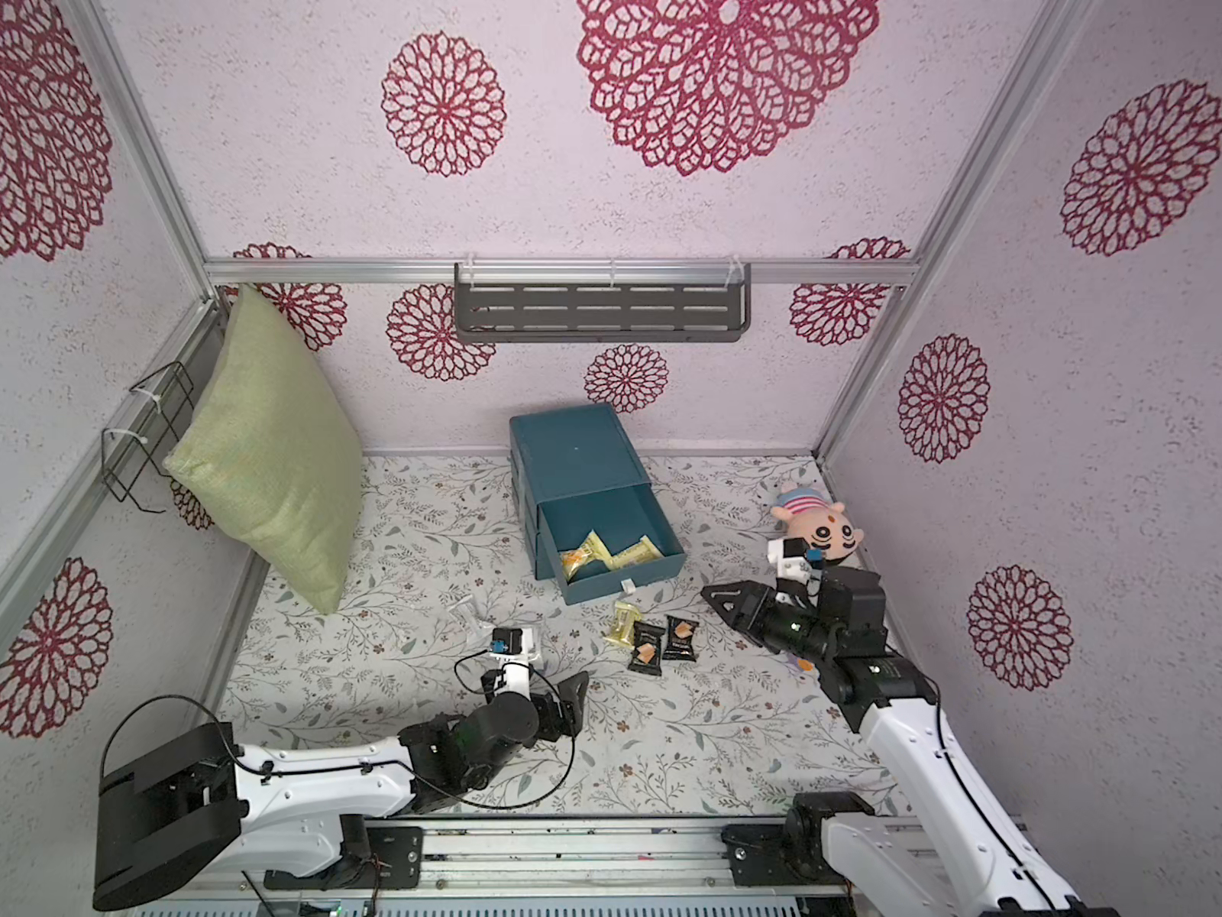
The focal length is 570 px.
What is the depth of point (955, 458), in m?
0.920
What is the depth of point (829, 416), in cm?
121.3
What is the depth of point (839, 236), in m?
0.935
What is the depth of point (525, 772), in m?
0.828
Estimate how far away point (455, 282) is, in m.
0.919
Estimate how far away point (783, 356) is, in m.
1.122
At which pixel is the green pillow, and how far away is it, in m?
(290, 487), 0.865 m
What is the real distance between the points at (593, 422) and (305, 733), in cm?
67.9
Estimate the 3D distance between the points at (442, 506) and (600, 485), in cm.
38.7
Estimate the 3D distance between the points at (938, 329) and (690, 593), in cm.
59.9
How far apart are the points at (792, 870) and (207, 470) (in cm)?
91.2
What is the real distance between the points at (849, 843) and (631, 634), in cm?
41.1
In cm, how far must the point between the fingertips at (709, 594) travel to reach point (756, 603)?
10.9
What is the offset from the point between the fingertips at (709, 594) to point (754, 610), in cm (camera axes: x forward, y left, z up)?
-10.8, -2.1, -0.4
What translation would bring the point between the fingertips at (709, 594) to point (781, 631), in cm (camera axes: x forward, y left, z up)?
-11.5, -5.2, -2.8
